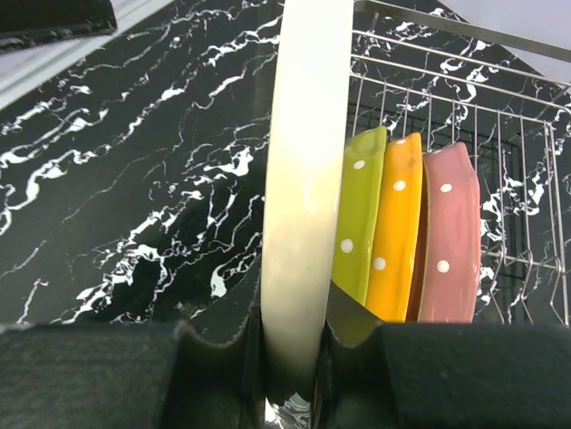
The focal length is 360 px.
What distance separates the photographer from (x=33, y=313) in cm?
33.2

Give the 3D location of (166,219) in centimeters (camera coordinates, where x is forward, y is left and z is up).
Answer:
(37.6, 12.6, -0.5)

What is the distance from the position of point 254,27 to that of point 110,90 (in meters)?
0.204

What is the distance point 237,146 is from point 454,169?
25.8 centimetres

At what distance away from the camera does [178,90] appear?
1.415 ft

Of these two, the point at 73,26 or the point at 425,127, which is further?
the point at 425,127

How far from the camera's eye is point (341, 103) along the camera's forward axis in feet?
0.250

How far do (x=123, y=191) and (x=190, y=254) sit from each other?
10.1 cm

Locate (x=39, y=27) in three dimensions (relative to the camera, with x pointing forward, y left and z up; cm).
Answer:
(12.5, 8.6, 6.5)

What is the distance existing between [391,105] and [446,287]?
0.327 m

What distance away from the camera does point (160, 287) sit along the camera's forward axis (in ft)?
1.153

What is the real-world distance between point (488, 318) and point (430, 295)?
9.26 inches

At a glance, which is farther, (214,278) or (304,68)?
(214,278)

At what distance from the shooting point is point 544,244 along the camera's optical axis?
411 mm

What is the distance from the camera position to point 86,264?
1.154 feet

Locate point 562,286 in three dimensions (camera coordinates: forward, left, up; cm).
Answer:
(39.5, -31.6, -8.2)

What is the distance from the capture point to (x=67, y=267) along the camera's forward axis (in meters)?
0.349

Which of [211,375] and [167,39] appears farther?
[167,39]

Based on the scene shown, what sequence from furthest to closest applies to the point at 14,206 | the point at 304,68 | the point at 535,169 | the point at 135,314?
the point at 535,169
the point at 14,206
the point at 135,314
the point at 304,68

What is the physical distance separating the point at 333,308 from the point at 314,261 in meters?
0.018

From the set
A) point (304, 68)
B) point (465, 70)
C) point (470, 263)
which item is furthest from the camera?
point (465, 70)

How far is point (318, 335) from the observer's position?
0.068 m

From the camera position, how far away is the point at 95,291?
344 mm
